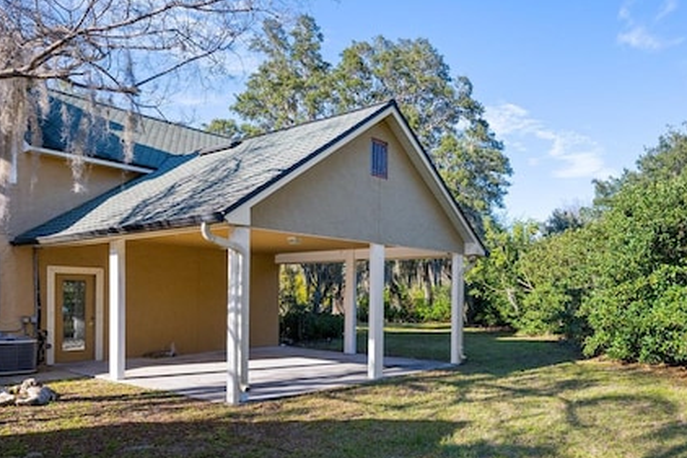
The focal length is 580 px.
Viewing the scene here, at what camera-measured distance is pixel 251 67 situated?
27.6ft

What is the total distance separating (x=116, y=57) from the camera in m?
6.95

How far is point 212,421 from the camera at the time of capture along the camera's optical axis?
718 centimetres

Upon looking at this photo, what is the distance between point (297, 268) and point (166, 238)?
50.0 feet

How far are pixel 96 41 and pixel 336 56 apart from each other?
25.9 m

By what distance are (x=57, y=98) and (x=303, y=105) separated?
796 inches

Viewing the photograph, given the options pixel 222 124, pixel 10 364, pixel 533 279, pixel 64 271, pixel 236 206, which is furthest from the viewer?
pixel 222 124

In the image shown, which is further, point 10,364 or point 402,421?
point 10,364

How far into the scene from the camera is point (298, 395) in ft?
29.5

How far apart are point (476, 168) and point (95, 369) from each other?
83.0 feet

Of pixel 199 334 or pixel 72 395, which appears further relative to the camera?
pixel 199 334

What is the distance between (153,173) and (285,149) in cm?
431

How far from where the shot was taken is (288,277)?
26394 millimetres

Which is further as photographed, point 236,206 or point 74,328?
point 74,328

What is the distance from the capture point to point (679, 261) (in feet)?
36.9

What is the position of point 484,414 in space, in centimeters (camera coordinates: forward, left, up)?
(753, -187, -247)

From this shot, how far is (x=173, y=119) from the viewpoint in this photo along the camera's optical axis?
308 inches

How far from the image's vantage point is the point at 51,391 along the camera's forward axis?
8.33 metres

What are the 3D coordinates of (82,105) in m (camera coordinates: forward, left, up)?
(9.29, 4.07, 1.91)

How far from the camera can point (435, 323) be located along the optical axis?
2703 centimetres

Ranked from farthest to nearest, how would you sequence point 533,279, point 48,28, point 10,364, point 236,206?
point 533,279 > point 10,364 > point 236,206 > point 48,28

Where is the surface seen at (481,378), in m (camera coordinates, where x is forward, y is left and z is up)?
(10.58, -2.56, -2.79)

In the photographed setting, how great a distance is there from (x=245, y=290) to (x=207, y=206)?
1362mm
